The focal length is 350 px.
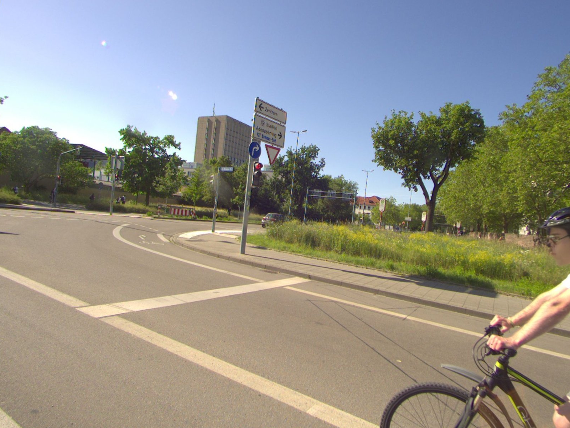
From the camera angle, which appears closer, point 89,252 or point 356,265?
point 89,252

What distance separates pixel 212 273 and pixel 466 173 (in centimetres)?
4671

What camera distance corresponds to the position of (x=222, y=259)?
11681 millimetres

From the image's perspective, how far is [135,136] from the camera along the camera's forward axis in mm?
52018

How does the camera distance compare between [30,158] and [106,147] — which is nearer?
[30,158]

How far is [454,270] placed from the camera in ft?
38.4

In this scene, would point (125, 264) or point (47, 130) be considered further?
point (47, 130)

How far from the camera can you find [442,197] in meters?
62.5

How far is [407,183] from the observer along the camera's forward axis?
83.0 feet

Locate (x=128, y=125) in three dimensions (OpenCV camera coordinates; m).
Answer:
(-22.49, -12.22, 51.35)

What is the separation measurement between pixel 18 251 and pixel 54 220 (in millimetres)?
9231

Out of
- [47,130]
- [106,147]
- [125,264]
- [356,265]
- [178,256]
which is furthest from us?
[106,147]

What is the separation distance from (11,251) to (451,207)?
174 ft

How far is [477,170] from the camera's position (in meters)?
46.1

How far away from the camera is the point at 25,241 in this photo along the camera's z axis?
10.1 m

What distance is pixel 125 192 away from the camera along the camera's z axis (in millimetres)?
55612

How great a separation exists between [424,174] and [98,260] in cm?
2205

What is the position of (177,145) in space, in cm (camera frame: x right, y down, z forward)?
(-1695, -1033, 5603)

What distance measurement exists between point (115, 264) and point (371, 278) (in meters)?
6.83

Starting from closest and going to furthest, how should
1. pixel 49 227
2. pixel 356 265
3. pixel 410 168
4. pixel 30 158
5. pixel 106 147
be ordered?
1. pixel 356 265
2. pixel 49 227
3. pixel 410 168
4. pixel 30 158
5. pixel 106 147

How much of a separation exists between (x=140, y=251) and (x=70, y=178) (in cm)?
4445

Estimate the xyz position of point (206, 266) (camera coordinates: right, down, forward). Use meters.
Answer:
(-2.19, 1.40, 9.77)

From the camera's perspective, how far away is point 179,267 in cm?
911
